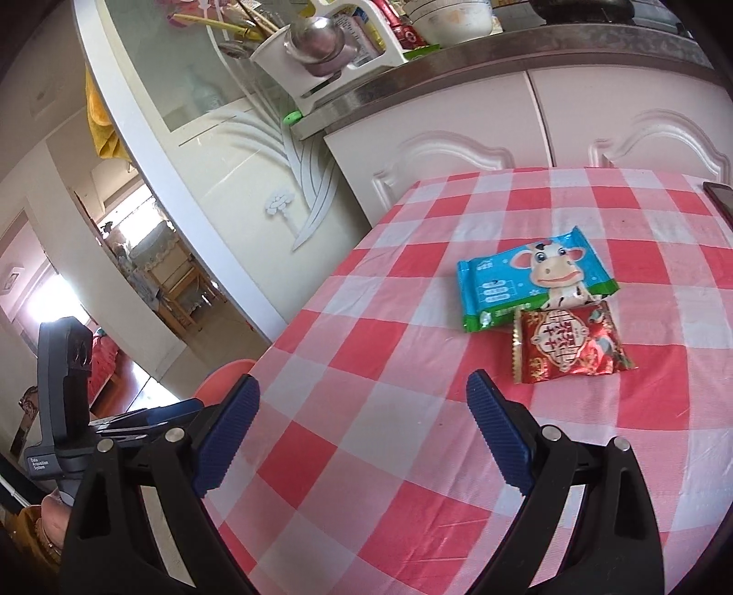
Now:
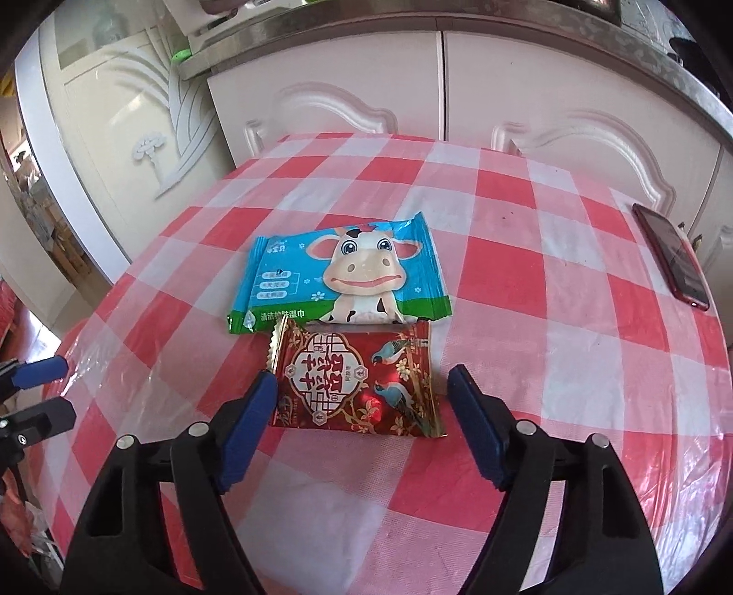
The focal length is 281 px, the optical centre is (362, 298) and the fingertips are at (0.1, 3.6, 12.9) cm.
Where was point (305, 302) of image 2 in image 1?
[527, 297]
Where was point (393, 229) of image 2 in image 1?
[561, 241]
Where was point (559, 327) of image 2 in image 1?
[679, 288]
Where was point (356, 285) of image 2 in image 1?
[556, 281]
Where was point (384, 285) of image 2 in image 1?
[574, 278]
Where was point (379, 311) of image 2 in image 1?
[578, 294]
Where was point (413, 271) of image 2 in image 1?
[586, 267]
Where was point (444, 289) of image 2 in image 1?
[609, 274]
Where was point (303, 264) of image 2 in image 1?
[510, 274]
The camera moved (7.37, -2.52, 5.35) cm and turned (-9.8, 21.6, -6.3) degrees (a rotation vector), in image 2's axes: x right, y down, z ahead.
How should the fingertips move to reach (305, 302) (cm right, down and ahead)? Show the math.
In image 1: (527, 297)
Lens distortion: too large to triangulate
Depth by eye ≈ 14.3 cm
Right of the camera = (x - centre x) · depth / focal length = (305 - 362) · 14.3 / 281 = -2.9 cm
Down from the camera = (y - centre y) · depth / focal length = (302 - 298) · 14.3 / 281 = 0.2 cm
Offset = (right, down, depth) - fingertips = (-2.9, 0.2, 14.3) - (0.1, 3.6, 12.9) = (-3.0, -3.4, 1.4) cm
Would closing now pinch that exact spot? no
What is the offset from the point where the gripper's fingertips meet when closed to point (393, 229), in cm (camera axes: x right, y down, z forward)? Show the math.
In image 1: (561, 241)
Lens distortion: too large to triangulate
Depth by eye ≈ 17.1 cm
Right of the camera = (x - centre x) · depth / focal length = (393 - 362) · 17.1 / 281 = 1.9 cm
Down from the camera = (y - centre y) · depth / focal length = (229 - 298) · 17.1 / 281 = -4.2 cm
Offset = (right, down, depth) - fingertips = (1.9, -4.2, 17.1) - (0.1, 3.6, 12.9) = (1.8, -7.8, 4.2) cm
Would closing now pinch that exact spot? no
